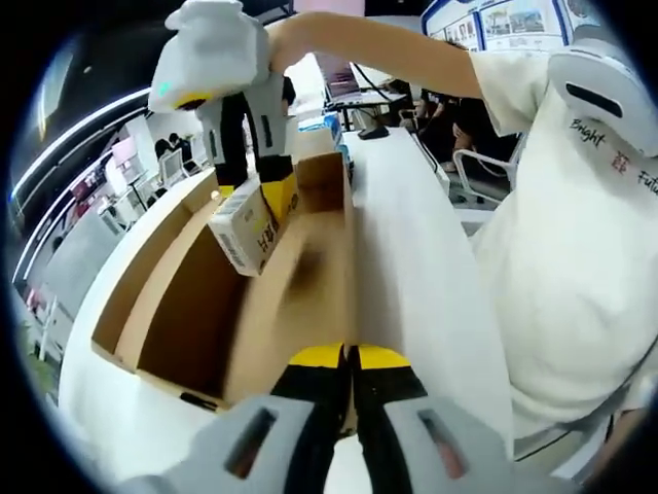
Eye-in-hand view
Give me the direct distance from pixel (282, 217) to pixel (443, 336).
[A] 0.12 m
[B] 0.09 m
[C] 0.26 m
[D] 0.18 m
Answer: [D]
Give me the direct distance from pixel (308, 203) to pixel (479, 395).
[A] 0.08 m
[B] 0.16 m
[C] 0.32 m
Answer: [C]
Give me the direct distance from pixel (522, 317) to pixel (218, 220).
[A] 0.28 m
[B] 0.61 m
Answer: [A]
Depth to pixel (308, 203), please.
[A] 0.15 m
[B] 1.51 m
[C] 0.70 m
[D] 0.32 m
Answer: [D]
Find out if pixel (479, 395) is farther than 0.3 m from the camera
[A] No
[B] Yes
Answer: [A]
